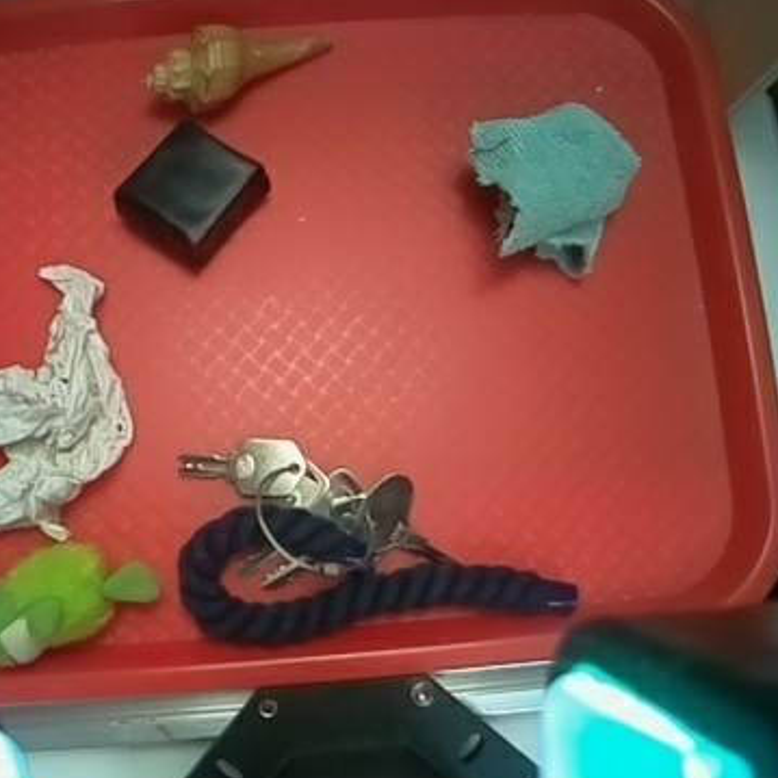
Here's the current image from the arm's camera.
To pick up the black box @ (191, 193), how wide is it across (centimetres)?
4.3
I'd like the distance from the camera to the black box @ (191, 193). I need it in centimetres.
28.0
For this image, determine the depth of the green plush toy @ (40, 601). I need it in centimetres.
26.8
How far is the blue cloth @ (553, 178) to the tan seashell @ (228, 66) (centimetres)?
13.9
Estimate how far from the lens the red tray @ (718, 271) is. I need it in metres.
0.296
